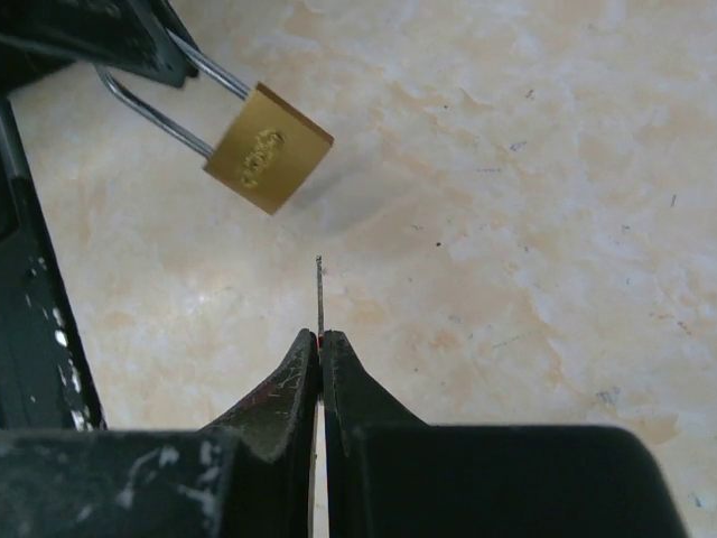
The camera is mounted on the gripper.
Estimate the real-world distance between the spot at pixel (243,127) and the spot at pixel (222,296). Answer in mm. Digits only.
119

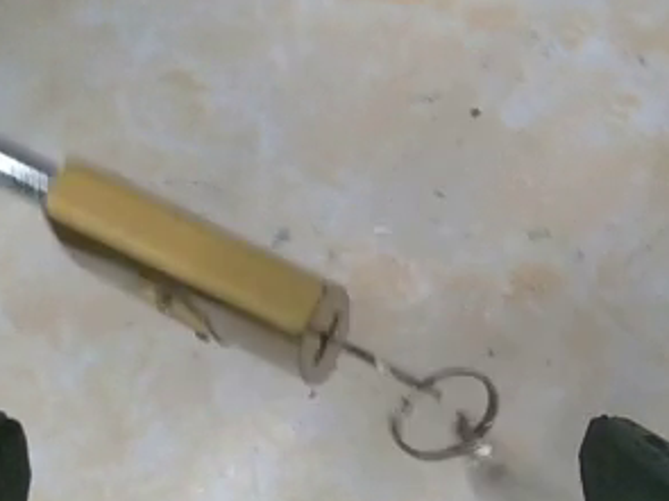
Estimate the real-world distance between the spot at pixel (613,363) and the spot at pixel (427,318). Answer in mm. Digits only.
55

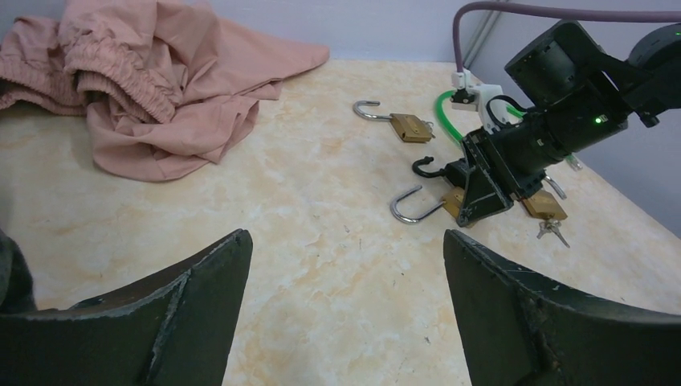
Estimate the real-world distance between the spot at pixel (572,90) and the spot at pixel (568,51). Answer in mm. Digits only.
34

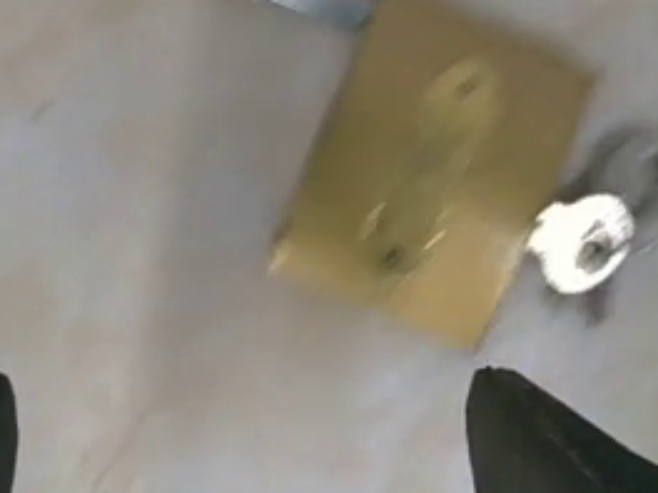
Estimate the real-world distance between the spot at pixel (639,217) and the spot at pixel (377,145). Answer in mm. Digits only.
63

